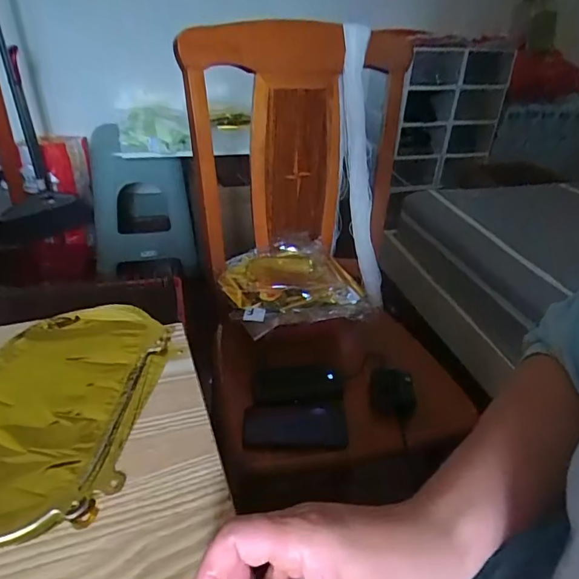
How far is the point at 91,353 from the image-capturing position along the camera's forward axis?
41.0cm

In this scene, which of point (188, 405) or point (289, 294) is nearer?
point (188, 405)

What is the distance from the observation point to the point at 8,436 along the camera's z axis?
0.341m

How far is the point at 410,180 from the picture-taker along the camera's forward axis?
2362 millimetres

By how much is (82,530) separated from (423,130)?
237.3cm

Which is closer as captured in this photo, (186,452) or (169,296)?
(186,452)

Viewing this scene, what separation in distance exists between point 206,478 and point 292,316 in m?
0.541

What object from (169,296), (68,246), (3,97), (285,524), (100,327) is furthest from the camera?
(68,246)

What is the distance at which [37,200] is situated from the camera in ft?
5.876

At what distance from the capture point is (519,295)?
1.763 m

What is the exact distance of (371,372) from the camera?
34.28 inches

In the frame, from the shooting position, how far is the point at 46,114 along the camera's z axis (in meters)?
2.303

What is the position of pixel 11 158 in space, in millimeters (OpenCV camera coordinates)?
(-1012, -476, 1746)

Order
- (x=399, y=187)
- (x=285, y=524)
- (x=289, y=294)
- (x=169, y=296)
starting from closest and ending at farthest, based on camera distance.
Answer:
(x=285, y=524) → (x=289, y=294) → (x=169, y=296) → (x=399, y=187)

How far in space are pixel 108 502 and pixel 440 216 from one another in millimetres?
1639

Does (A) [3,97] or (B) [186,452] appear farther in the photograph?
(A) [3,97]

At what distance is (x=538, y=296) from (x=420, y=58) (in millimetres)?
1239

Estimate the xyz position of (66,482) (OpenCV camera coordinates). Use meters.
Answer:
(-0.146, 0.127, 0.315)

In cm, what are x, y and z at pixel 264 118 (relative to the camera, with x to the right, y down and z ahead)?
(-5.4, -36.5, 102.4)

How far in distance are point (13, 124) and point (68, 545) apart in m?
1.780

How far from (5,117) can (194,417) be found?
5.769ft

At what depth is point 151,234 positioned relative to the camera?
1900 millimetres

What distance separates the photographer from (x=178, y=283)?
3.189ft
